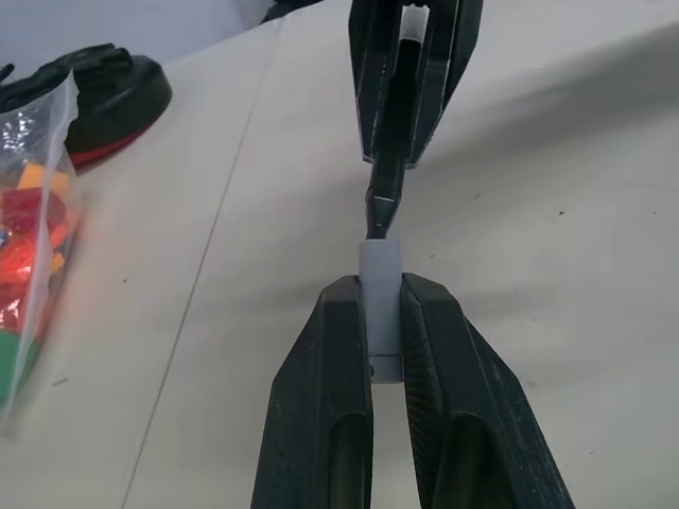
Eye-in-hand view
Compute the norm of the vector from the point at x=31, y=199 to the cap near x=382, y=278. Reply in plain English.
34.5 cm
Tell me the distance between the point at x=518, y=165 and the point at x=485, y=367. Reply in plain English.
About 19.2 cm.
Camera-to-cap near x=382, y=278 range? Reply in plain English.
I'd say 9.2 cm.
distance from camera to the point at x=44, y=332? Reply in plain English.
Its depth is about 28.8 cm.
